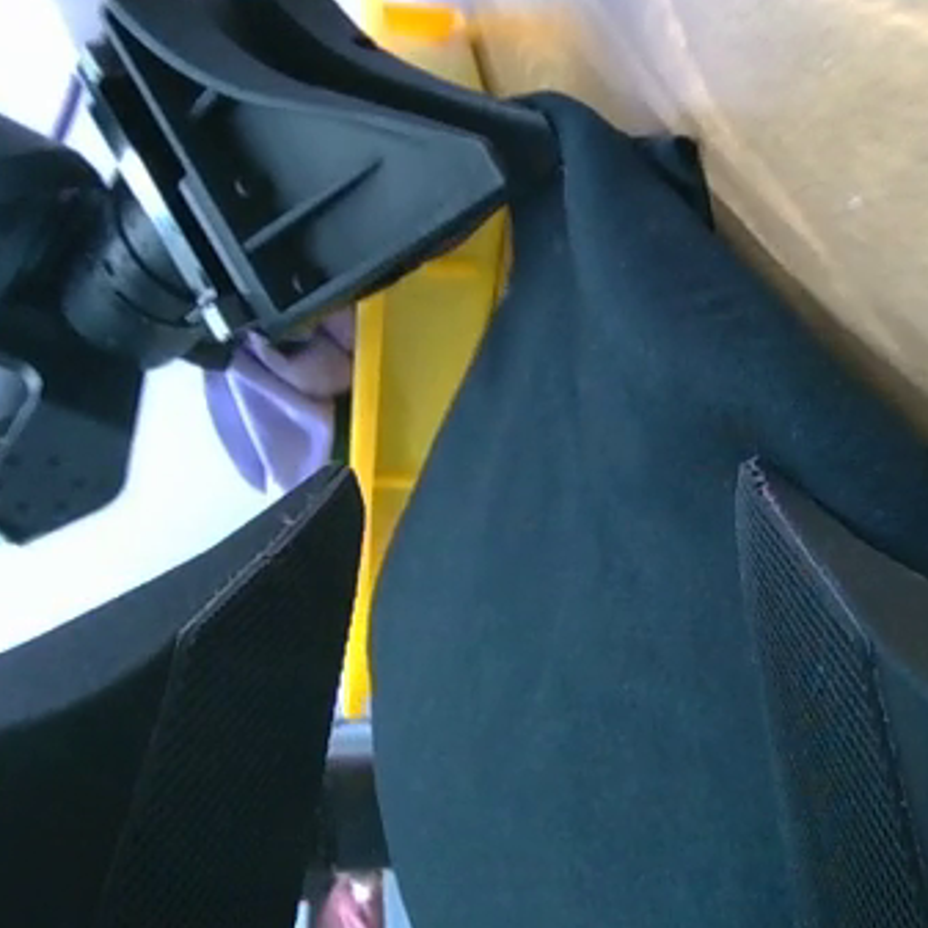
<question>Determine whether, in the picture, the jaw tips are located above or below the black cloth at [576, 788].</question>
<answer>above</answer>
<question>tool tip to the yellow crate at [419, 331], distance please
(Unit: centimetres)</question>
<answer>35.2</answer>
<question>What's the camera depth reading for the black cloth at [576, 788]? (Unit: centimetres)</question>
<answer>20.7</answer>
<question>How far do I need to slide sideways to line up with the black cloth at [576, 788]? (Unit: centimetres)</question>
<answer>right 0.4</answer>
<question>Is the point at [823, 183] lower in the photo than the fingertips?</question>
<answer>no</answer>
